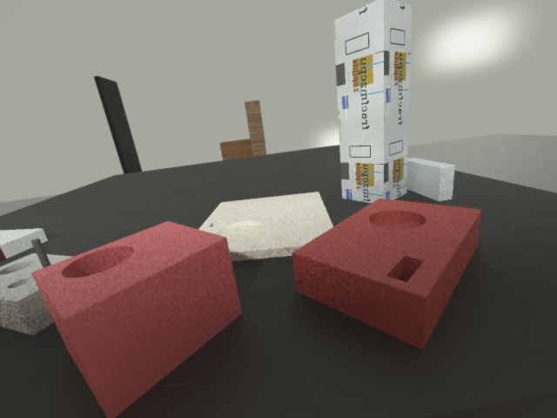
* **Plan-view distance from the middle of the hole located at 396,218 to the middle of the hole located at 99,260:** 7.0 in
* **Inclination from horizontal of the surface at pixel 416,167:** 89 deg
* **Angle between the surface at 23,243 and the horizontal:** 90 deg
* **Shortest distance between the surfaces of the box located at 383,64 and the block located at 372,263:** 2.3 in
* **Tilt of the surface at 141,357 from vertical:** 0 deg
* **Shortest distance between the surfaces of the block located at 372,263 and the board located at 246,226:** 0.2 in
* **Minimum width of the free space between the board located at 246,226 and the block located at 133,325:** 1.0 in
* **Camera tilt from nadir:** 72 deg
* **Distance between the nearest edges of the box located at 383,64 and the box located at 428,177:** 0.4 in
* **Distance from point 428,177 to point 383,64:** 5.0 in
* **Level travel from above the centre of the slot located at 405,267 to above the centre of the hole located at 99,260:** 5.8 in
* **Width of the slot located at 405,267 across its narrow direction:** 0.4 in
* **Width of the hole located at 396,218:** 1.4 in
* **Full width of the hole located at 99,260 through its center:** 1.2 in
